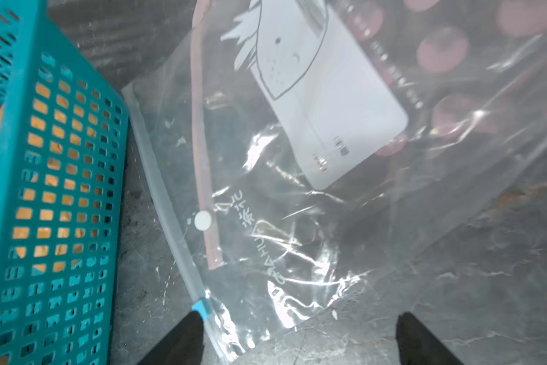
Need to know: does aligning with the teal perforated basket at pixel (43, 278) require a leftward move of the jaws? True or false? True
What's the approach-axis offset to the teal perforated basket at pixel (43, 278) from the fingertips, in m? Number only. 0.049
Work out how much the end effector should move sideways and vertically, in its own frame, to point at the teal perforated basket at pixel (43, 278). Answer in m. 0.166 left, then 0.032 down
